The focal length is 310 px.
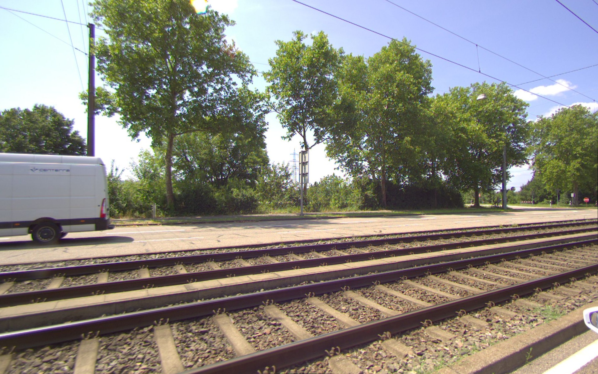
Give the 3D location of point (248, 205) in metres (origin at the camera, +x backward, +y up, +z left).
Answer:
(-25.70, -1.31, 4.41)

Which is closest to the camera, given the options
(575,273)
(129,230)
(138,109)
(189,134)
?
(575,273)

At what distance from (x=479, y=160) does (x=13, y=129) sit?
5109 cm

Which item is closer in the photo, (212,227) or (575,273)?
(575,273)

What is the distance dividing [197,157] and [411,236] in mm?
48722

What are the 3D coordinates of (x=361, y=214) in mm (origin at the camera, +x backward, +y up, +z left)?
(-23506, -1871, -4640)

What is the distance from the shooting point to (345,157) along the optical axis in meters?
40.1

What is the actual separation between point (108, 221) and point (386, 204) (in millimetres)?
31091

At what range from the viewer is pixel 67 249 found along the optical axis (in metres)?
9.61

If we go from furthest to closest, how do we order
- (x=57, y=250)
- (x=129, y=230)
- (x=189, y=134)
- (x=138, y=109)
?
1. (x=189, y=134)
2. (x=138, y=109)
3. (x=129, y=230)
4. (x=57, y=250)

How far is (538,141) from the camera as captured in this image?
56.7 meters

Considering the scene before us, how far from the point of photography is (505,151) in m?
46.5

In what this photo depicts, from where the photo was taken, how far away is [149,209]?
10.8m

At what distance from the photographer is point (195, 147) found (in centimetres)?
5166

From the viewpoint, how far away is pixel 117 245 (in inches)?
340

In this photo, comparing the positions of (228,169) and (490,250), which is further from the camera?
(228,169)

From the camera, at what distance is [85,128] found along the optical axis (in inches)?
745

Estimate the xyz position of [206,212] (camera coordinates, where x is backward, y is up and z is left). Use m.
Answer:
(-23.02, -1.69, 7.09)

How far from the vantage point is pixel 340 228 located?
12939 mm

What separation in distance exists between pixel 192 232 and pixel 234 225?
330 centimetres

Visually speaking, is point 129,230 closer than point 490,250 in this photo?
No

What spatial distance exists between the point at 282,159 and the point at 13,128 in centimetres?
2508

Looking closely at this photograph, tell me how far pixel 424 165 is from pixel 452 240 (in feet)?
106
